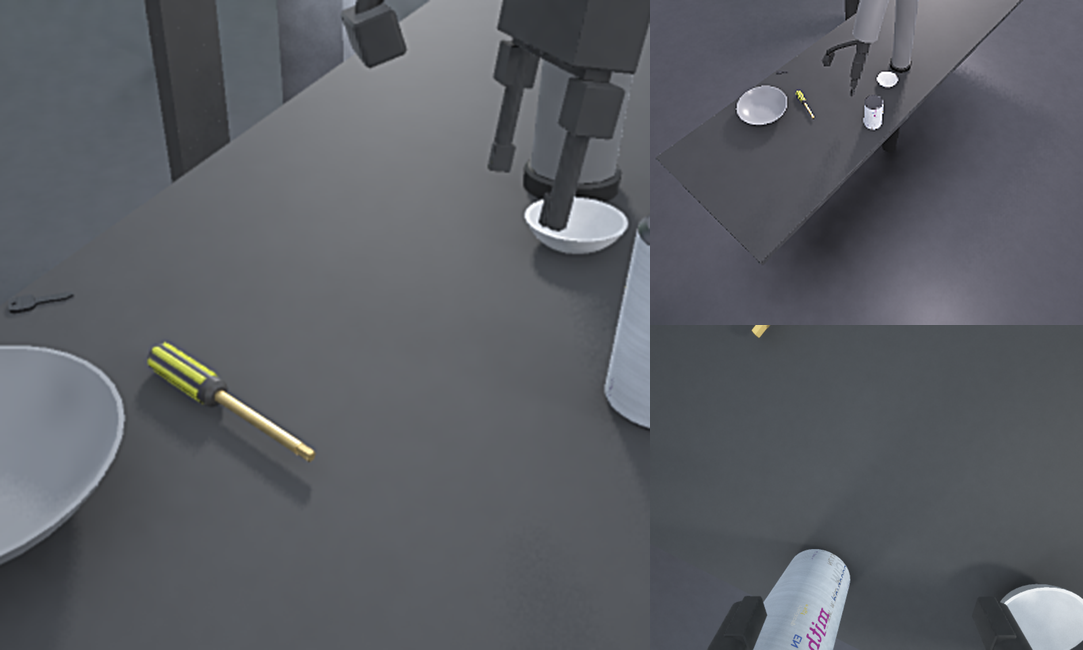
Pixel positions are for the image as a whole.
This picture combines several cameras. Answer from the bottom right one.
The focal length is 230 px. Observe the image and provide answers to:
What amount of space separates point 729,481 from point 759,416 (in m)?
0.073

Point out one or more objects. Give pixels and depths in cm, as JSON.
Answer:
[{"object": "bowl", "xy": [1047, 615], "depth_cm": 23.2}, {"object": "can", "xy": [806, 603], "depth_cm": 17.3}]

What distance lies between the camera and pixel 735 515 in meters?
0.241

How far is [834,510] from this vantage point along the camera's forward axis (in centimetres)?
22.6

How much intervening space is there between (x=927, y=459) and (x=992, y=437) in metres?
0.053

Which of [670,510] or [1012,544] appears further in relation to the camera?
[670,510]

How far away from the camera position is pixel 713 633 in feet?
4.071

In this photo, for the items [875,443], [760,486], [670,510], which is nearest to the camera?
[875,443]

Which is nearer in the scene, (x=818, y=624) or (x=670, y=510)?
(x=818, y=624)

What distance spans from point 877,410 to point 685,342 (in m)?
0.168

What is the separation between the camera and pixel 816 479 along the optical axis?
0.219 metres

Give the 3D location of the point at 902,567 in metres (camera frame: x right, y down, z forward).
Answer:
(0.036, 0.082, 0.238)

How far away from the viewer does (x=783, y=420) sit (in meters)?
0.205

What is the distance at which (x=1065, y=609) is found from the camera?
22.2cm

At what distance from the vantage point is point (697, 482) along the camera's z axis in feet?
0.766

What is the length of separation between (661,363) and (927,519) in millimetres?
270

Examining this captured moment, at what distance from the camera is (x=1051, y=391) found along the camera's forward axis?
17.5 cm

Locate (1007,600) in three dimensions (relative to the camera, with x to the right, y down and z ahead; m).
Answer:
(0.126, 0.101, 0.210)
